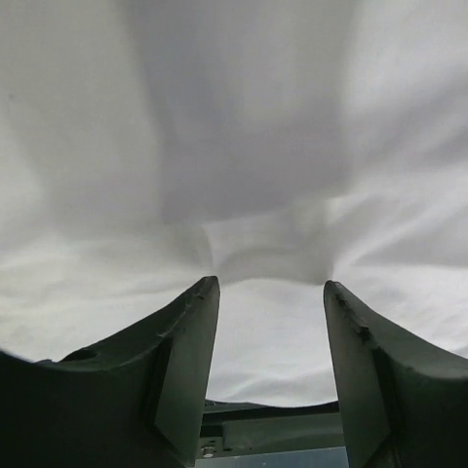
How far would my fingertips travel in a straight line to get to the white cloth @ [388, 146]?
6.7 centimetres from the fingertips.
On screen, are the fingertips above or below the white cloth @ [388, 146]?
The fingertips appear below the white cloth @ [388, 146] in the photo.
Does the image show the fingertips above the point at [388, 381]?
Yes.
